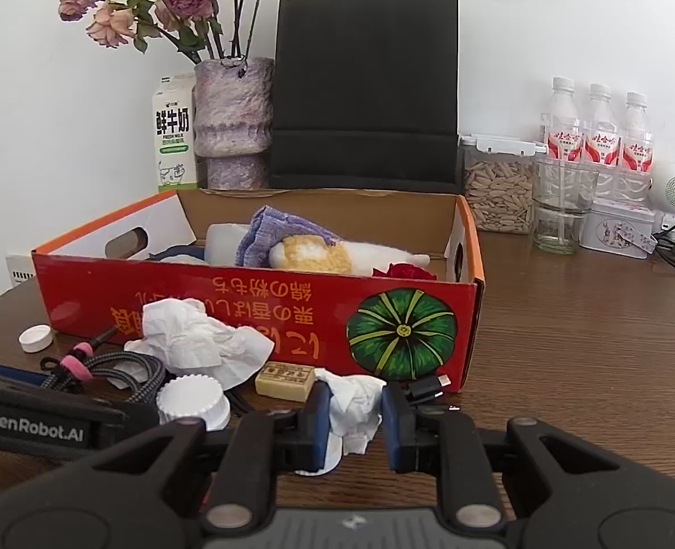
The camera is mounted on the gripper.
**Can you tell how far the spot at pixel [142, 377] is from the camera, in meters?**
0.223 m

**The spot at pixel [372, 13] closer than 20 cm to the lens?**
no

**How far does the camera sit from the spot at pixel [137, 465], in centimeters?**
7.3 cm

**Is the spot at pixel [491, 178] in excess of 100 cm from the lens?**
no

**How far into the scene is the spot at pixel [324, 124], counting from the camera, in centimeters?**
55.0 cm

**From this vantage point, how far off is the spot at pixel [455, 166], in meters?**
0.517 m

